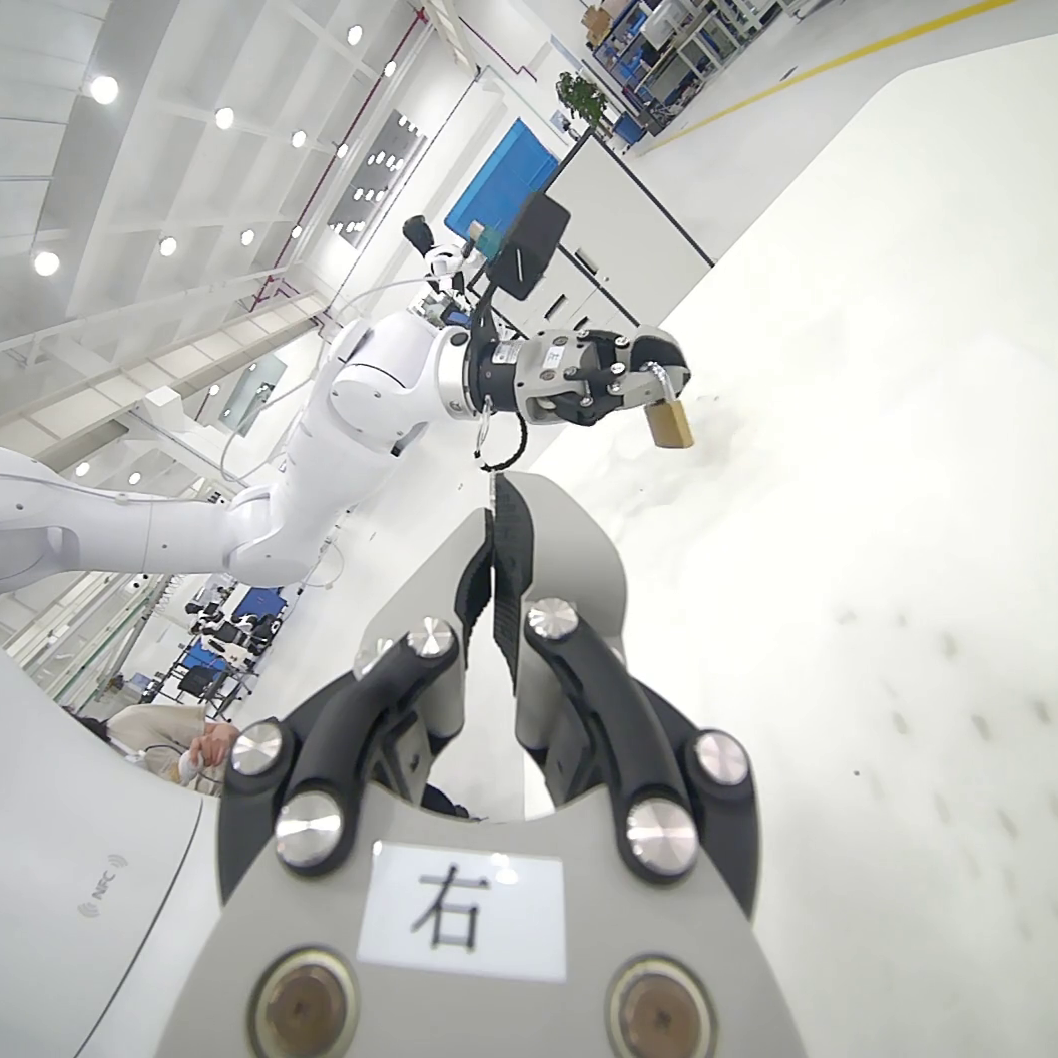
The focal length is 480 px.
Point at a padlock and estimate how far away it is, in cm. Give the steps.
Pixel: (668, 424)
Edge pixels: (661, 400), (676, 448)
Size in pixels = √((676 − 661)² + (448 − 400)²) = 50 px
True size ≈ 3.6 cm
Distance from the camera = focal length × true size ÷ size in pixels = 480 × 3.6 ÷ 50 = 34.6 cm
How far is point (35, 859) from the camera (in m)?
0.28
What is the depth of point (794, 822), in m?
0.17
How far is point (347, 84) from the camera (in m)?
4.77
